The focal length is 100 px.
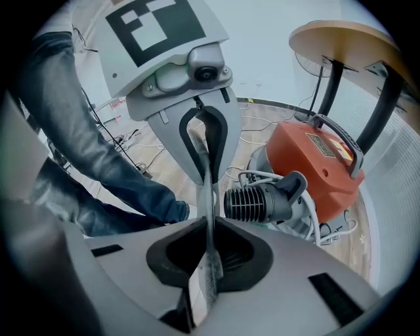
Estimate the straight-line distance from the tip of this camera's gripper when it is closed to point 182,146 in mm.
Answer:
84

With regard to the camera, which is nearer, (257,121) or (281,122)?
(281,122)

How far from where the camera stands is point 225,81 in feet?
0.318

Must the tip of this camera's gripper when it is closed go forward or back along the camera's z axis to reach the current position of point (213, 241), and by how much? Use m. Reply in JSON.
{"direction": "back", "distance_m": 0.032}

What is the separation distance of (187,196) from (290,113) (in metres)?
1.863

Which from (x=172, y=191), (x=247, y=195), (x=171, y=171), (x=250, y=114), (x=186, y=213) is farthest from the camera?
(x=250, y=114)

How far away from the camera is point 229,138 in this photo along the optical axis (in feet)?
0.400

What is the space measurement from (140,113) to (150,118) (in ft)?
0.045

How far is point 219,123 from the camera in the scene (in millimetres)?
117

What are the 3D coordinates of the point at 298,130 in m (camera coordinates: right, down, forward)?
(0.157, -0.069, 0.137)

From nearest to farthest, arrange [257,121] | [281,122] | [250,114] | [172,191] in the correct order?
[281,122]
[172,191]
[257,121]
[250,114]

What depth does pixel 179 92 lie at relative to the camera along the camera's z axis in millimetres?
93

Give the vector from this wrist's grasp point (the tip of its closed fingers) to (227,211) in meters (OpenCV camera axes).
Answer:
(0.028, 0.007, 0.023)

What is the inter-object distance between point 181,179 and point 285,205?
610mm

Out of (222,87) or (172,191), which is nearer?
(222,87)

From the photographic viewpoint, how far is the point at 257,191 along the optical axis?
0.444 feet

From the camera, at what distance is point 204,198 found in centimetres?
11.3

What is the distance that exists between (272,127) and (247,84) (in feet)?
3.098

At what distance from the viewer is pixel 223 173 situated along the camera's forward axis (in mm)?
136

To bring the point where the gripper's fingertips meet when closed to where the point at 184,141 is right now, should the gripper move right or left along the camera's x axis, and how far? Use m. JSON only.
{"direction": "left", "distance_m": 0.026}

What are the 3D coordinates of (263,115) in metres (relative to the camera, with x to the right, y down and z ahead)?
(0.700, -0.724, 1.155)

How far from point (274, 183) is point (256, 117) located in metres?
1.267

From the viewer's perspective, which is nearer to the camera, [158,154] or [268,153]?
[268,153]

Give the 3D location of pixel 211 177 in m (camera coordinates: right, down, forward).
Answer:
(0.000, 0.013, 0.135)

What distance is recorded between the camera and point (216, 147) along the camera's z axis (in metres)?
0.128

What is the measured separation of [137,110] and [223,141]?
0.110 m

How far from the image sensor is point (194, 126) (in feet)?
3.447
